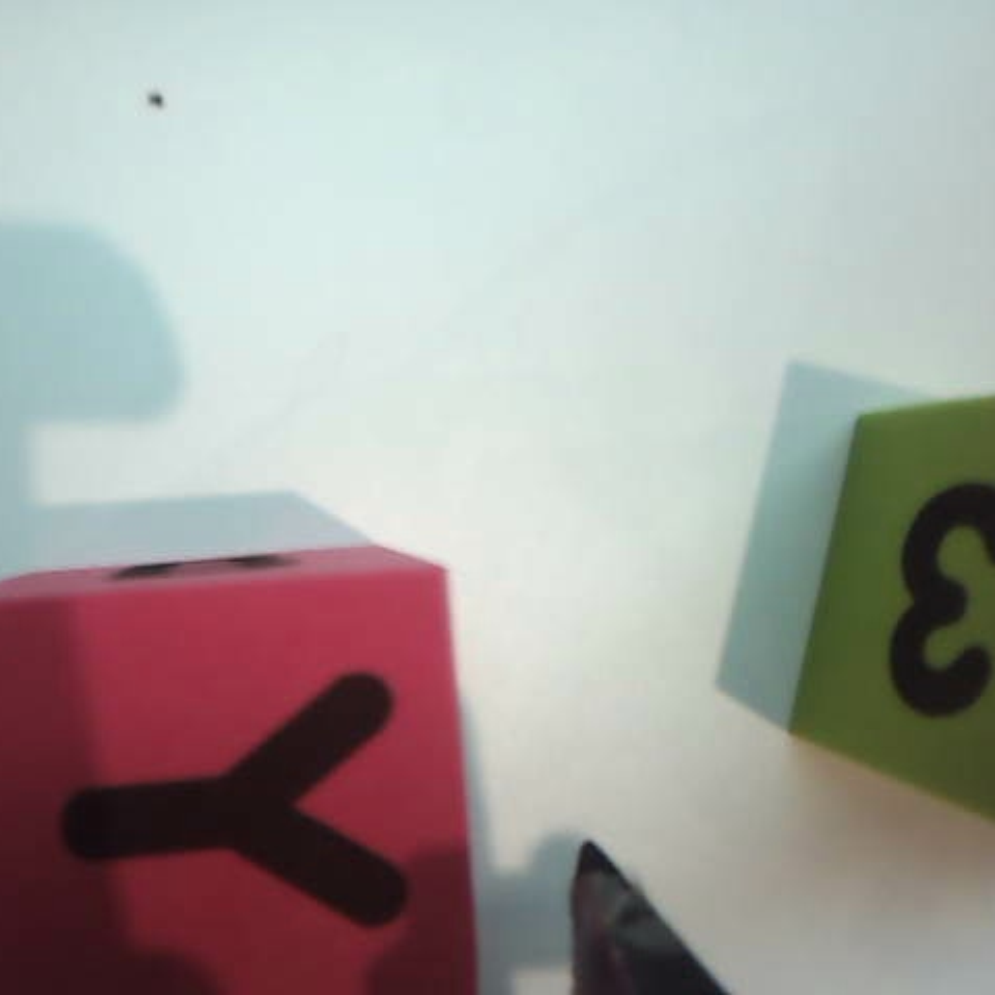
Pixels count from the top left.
measured fingertip distance to the lime-green block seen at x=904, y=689 ... 8.6 centimetres.
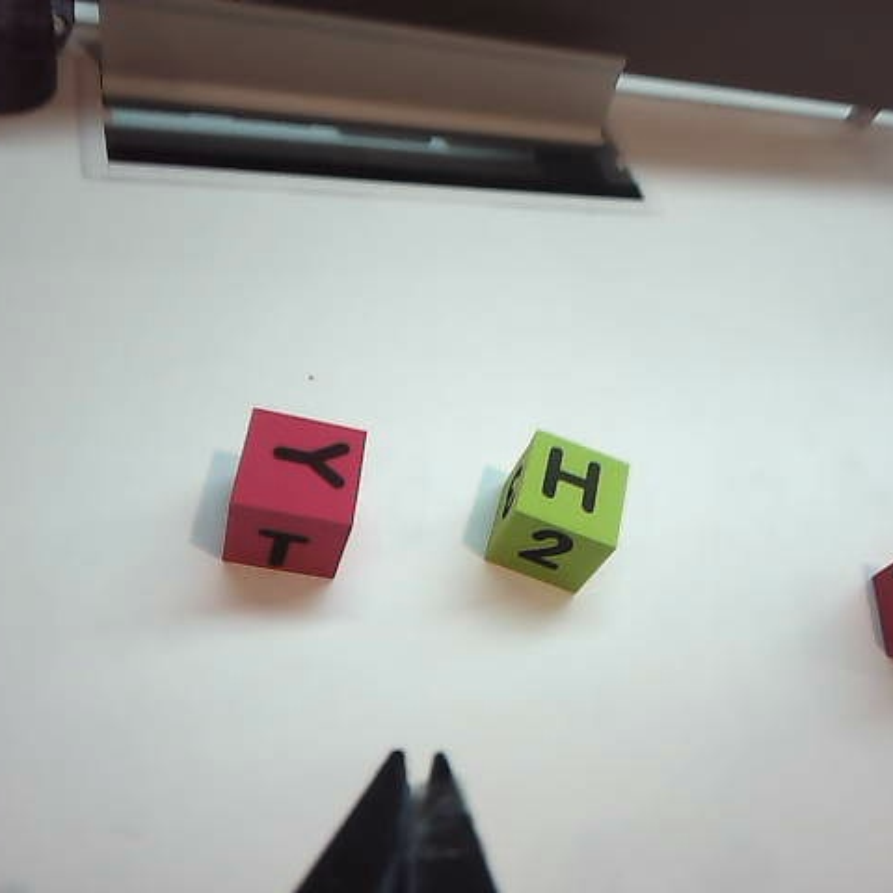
measured fingertip distance to the lime-green block ... 29.4 centimetres.
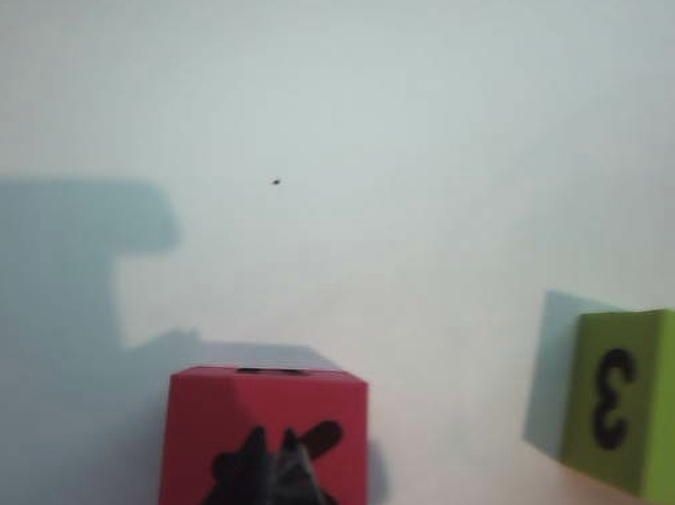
measured fingertip distance to the lime-green block seen at x=659, y=403 ... 11.8 centimetres.
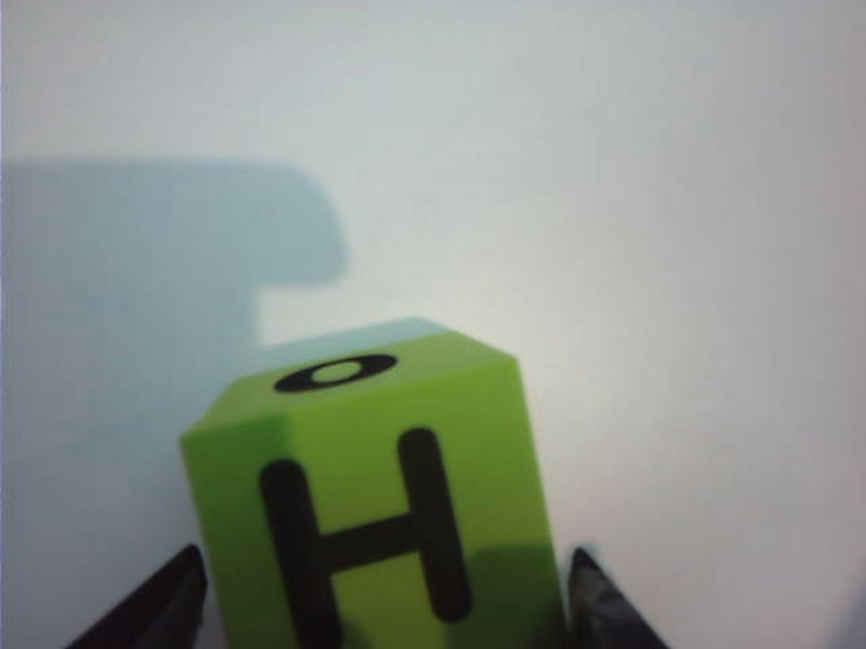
measured fingertip distance to the lime-green block ... 1.6 centimetres.
